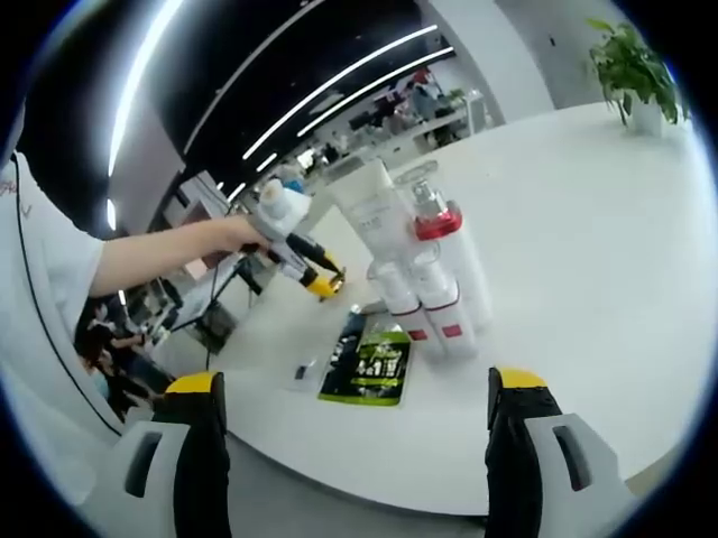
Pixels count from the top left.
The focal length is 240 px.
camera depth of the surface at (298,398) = 28.2 cm.
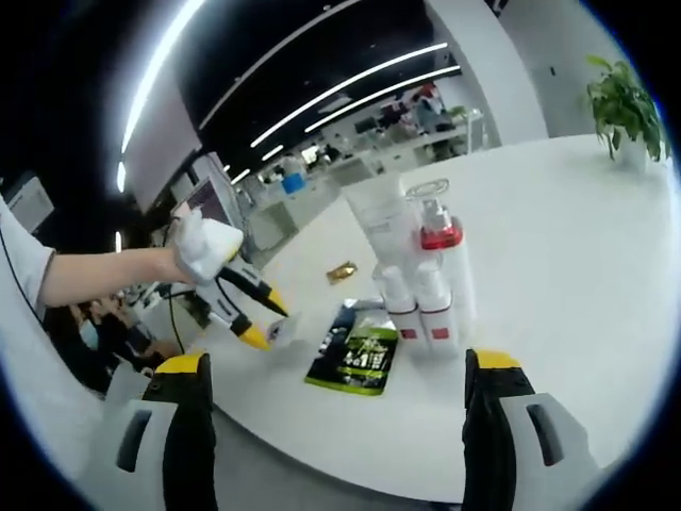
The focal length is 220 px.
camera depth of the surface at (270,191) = 336.3 cm.
